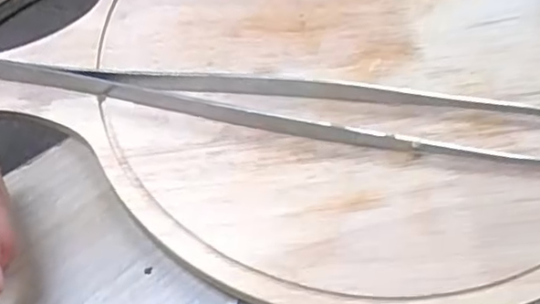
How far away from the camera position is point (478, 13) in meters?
0.335

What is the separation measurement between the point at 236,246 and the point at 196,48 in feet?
0.382

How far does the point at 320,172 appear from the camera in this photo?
11.26 inches

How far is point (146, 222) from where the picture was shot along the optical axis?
277 millimetres

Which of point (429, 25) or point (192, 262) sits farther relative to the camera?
point (429, 25)

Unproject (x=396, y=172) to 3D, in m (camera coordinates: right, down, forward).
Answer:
(0.057, 0.010, 0.284)

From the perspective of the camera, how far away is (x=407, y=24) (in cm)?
33.3

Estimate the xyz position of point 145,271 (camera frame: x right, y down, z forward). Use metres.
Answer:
(-0.055, 0.053, 0.273)

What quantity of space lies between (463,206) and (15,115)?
8.70 inches

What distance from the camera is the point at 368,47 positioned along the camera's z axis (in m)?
0.326

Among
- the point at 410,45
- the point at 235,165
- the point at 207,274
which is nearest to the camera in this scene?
the point at 207,274

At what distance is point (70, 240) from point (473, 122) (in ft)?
0.641

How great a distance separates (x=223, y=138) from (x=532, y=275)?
14.7cm

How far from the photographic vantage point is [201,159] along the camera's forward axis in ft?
0.963

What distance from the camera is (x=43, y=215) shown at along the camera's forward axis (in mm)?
289

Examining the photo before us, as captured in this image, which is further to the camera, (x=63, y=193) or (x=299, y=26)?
(x=299, y=26)

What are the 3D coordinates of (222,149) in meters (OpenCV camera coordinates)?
(-0.023, -0.001, 0.296)

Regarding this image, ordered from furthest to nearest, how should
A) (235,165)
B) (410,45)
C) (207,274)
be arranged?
(410,45), (235,165), (207,274)

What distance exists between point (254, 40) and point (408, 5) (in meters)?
0.085

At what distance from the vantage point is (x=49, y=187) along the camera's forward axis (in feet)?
0.975

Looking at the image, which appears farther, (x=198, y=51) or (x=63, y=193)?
(x=198, y=51)

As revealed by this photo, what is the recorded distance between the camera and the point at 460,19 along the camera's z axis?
333 millimetres

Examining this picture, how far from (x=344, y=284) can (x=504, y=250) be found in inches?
2.73
